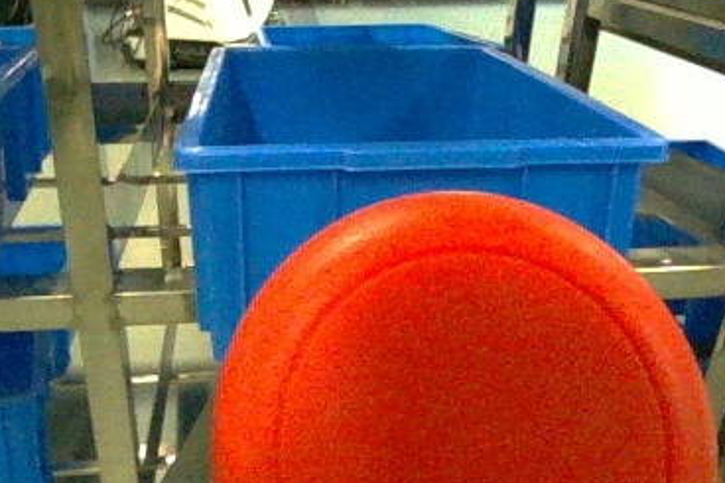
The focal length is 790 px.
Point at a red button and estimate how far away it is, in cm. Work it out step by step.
Pixel: (469, 411)
Edge pixels: (215, 405), (710, 405)
Span in the image = 710 − 215 = 495 px
Physical span ≈ 4.2 cm
Distance from the camera = focal length × physical span ÷ span in the image = 790 × 4.2 ÷ 495 = 6.7 cm
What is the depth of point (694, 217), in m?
0.974
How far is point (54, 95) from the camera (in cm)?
63.6
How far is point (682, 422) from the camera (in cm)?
6.4
